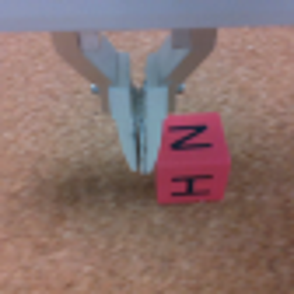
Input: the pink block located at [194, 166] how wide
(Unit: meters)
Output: Just about 0.032 meters.
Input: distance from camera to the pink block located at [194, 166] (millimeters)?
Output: That's 170 millimeters.
